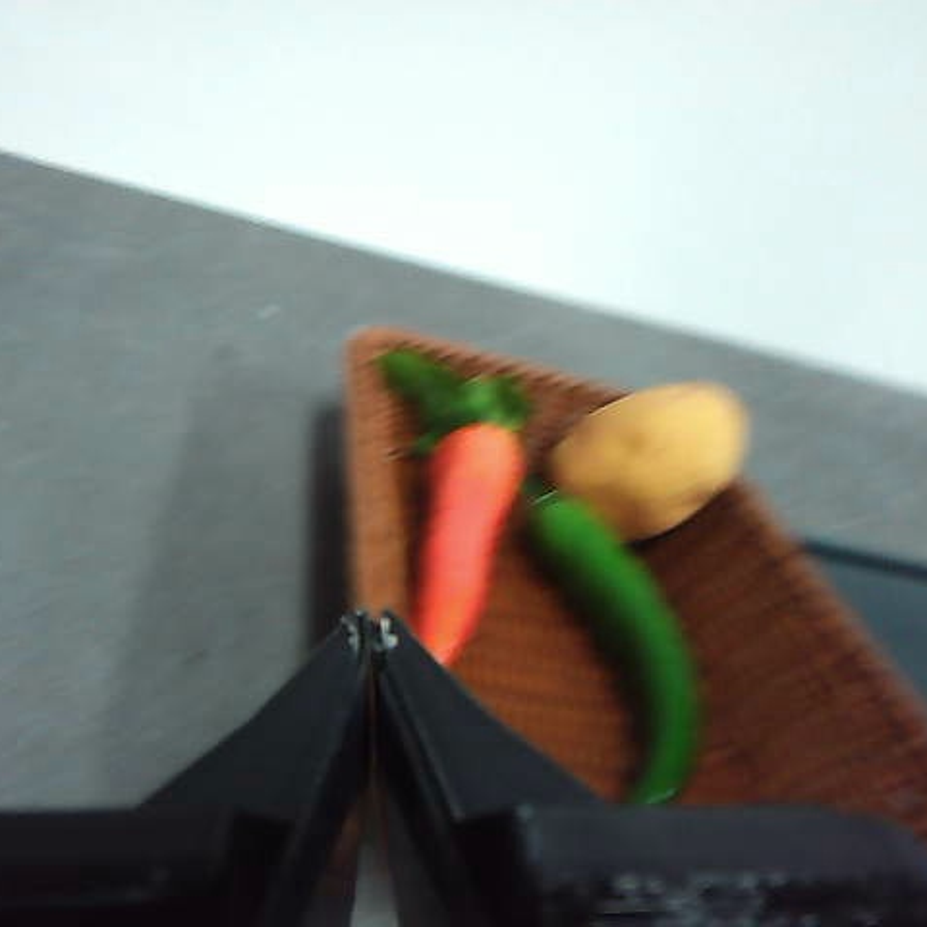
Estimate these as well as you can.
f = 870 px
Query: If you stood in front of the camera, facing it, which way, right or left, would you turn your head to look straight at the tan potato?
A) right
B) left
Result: B)
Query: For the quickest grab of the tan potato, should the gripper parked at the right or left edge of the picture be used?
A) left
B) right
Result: B)
